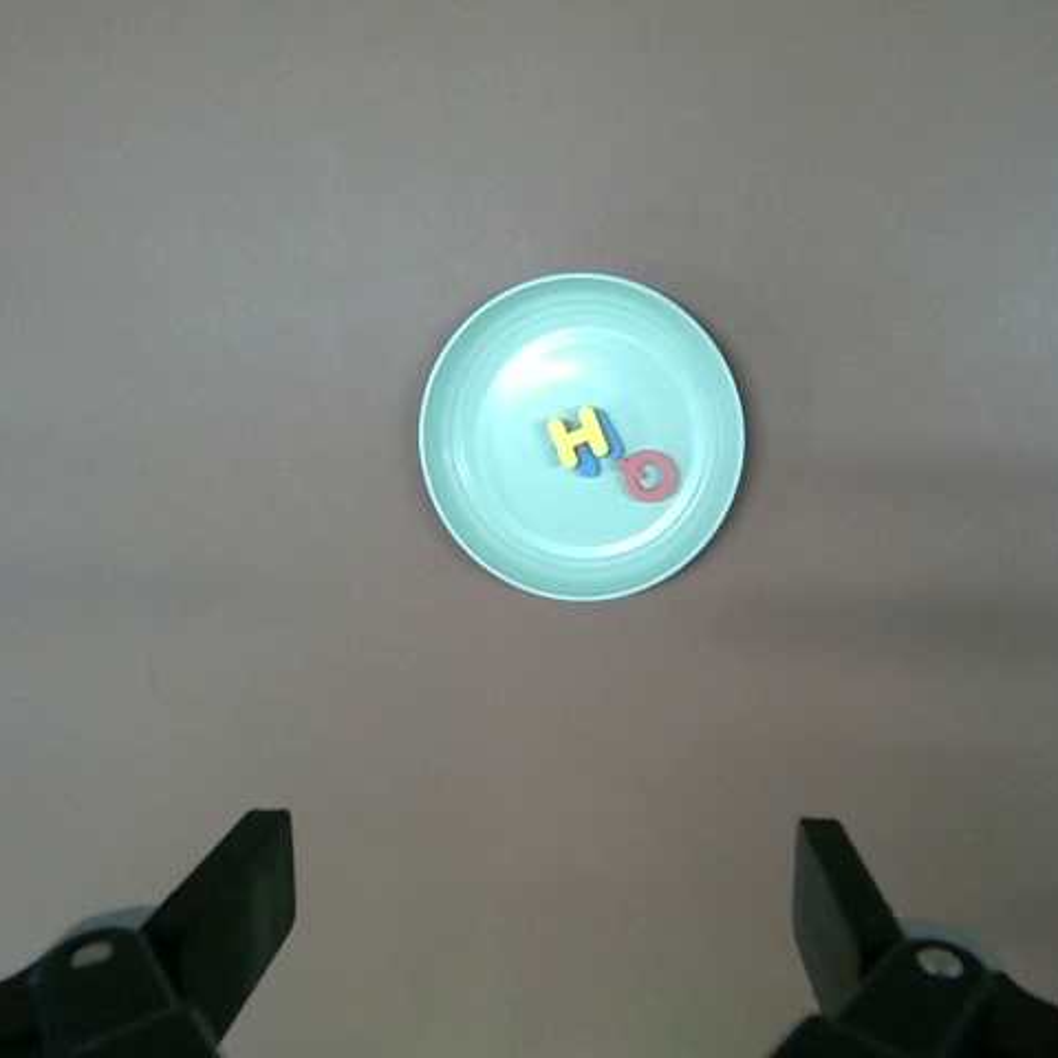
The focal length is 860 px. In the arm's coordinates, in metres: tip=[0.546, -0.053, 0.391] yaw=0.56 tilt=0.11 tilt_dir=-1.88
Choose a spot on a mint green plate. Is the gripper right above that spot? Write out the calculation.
Mint green plate: at (600, 527)
Spot straight below the gripper: (636, 537)
Gap right in the picture ≈ -0.023 m
Gap up in the picture ≈ 0.006 m
Picture right, in the arm's axes = (cos(yaw), sin(yaw)) = (cos(0.56), sin(0.56)) = (0.847, 0.531)
Picture up, in the arm's axes = (-sin(yaw), cos(yaw)) = (-0.531, 0.847)
Move = gap right × picture right + gap up × picture up = -0.023 × (0.847, 0.531) + 0.006 × (-0.531, 0.847) = (-0.023, -0.007) m
Target = tip + move = (0.546, -0.053) + (-0.023, -0.007) = (0.523, -0.060) m
Length of the move = √((-0.023)² + (-0.007)²) = 0.024 m
Lined up (within 0.02 m)? 0.024 ≥ 0.02, so no
